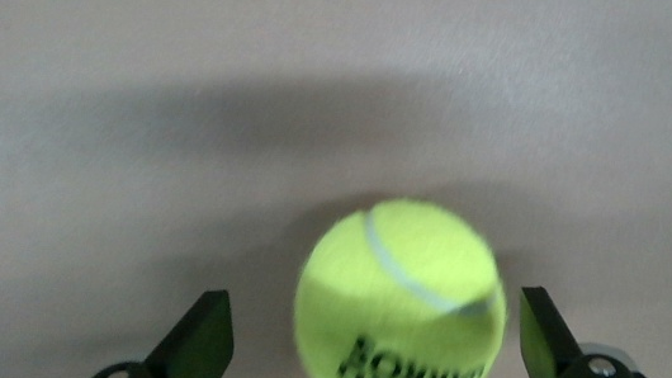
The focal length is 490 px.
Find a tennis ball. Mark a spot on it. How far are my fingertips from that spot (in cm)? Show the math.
Where the fingertips would meet: pixel (376, 301), depth ≈ 16.4 cm
Tennis ball: pixel (401, 310), depth ≈ 14.2 cm
Forward = object depth - fingertip depth = 14.2 - 16.4 = -2.2 cm
Right of the fingertips ≈ 0.9 cm
Down from the fingertips ≈ -0.5 cm
Total distance = sqrt(forward^2 + right^2 + down^2) = sqrt((-2.2)^2 + 0.9^2 + (-0.5)^2) = 2.4 cm
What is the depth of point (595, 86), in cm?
19.2
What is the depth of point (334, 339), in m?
0.14
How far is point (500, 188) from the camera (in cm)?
19.3
